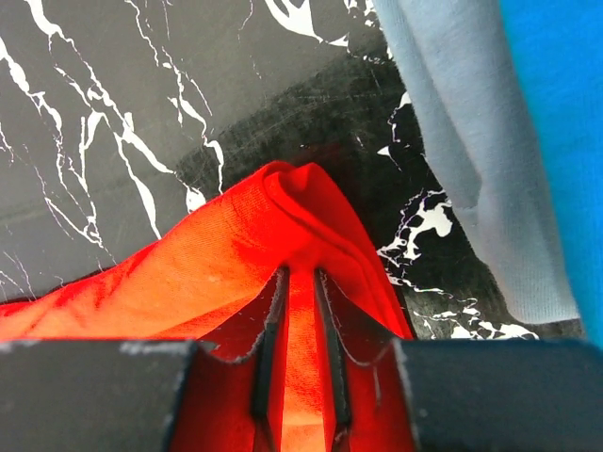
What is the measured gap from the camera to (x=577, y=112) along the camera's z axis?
0.170 feet

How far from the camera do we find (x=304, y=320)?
0.151m

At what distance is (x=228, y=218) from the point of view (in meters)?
0.136

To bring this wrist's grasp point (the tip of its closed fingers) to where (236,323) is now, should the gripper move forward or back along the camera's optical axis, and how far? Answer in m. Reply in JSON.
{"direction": "back", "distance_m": 0.058}

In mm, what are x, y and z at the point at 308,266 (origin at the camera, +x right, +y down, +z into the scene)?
(1, 14, 142)

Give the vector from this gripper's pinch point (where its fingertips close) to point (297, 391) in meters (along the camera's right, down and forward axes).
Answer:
(-0.002, 0.053, 0.016)

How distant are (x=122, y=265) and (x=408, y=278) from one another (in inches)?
5.56

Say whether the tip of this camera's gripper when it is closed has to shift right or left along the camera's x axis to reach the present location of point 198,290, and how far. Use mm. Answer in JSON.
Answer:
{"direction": "left", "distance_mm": 44}

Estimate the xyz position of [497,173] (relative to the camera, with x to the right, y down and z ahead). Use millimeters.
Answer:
(39, -12, 75)

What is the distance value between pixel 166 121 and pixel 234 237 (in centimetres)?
6.0

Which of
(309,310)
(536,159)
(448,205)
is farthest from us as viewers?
(309,310)

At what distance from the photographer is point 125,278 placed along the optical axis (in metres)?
0.174

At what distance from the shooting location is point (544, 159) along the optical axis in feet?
0.188

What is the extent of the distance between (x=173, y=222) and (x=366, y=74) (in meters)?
0.107

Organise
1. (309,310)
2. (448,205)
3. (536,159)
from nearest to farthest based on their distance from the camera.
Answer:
(536,159) → (448,205) → (309,310)

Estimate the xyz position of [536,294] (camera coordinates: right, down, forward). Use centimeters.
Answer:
(5.6, 1.6, 8.9)

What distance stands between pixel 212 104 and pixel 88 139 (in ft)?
0.238

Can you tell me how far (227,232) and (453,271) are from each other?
8.4 cm

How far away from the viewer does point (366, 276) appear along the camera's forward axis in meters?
0.136

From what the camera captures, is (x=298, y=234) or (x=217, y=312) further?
(x=217, y=312)

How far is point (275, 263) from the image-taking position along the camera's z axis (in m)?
0.143

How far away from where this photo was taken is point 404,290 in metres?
0.142

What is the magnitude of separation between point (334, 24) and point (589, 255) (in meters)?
0.101

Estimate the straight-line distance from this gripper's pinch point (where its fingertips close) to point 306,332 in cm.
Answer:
2.4

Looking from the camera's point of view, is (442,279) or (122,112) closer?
(442,279)

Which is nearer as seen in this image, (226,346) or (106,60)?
(226,346)

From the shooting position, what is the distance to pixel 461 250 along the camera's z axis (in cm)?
12.9
